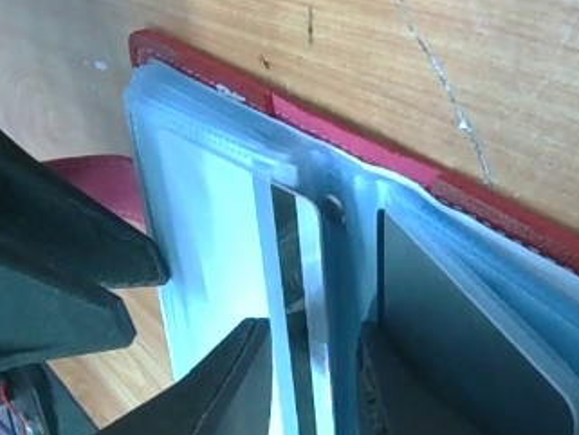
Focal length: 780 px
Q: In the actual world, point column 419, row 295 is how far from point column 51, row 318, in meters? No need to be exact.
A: About 0.09 m, straight-line.
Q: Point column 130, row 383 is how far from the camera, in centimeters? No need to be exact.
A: That's 32 cm.
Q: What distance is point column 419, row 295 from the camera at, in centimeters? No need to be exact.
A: 12 cm, roughly.
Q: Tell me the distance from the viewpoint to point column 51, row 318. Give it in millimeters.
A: Somewhere near 177 mm.
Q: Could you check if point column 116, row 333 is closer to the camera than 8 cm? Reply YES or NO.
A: NO
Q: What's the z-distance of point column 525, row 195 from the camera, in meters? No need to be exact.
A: It's 0.11 m away.
